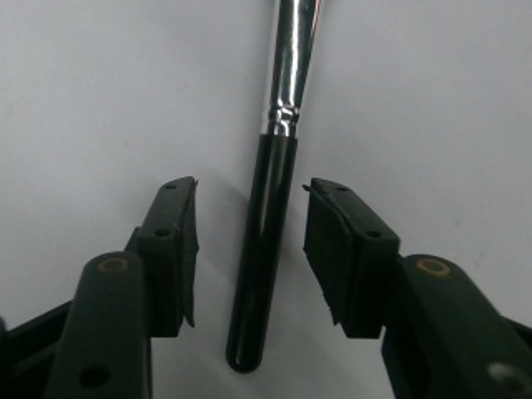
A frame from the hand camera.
> Estimate the actual length of the black handle.
a: 5in b: 3in
b: 3in
> How far away from the viewer does the black handle sit?
a: 37in b: 4in c: 9in d: 18in
b: 4in
